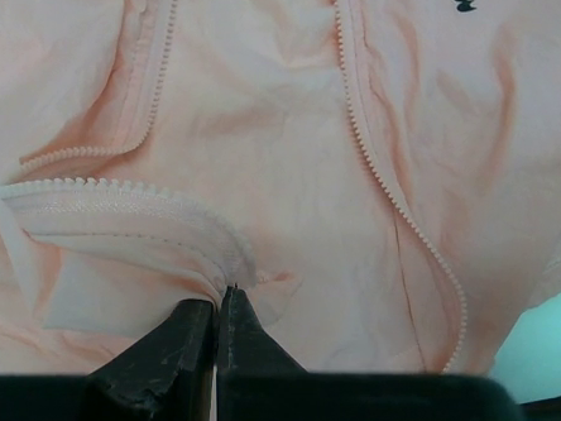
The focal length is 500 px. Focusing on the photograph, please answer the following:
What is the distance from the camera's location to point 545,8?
1.089 ft

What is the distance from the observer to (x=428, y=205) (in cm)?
31.7

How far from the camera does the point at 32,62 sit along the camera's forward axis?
0.770 ft

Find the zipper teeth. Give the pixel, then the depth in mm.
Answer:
[399, 206], 303 mm

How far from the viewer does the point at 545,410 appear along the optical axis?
9.41 inches

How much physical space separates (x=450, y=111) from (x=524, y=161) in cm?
5.6

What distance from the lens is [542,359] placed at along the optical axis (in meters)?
0.34

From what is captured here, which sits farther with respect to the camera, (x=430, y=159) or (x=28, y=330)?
(x=430, y=159)

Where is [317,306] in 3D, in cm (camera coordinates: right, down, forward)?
(2.1, 5.5, 28.3)

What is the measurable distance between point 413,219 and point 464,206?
0.04 m

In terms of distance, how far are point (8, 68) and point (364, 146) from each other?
0.19m

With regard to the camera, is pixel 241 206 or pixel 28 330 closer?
pixel 28 330

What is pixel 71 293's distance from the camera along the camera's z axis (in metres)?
0.15

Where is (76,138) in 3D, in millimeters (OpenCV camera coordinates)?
(-105, -37, 251)

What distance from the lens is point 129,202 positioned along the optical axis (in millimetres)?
137

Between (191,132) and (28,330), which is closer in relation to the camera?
(28,330)

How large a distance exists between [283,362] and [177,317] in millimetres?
34

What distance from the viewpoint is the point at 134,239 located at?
13.8 cm
